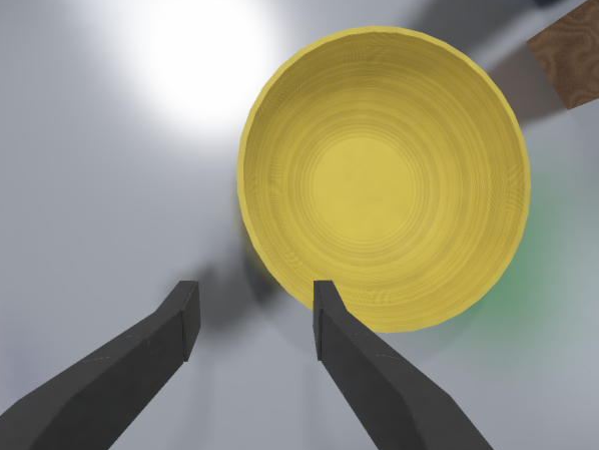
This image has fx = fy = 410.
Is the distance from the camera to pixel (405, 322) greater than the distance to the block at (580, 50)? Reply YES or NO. NO
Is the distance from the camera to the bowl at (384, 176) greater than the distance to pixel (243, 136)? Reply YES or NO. YES
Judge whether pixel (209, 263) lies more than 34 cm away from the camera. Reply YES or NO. NO
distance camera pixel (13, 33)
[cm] 22.1 cm
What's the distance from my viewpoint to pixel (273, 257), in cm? 20.2 cm
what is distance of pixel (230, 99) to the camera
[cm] 23.9 cm
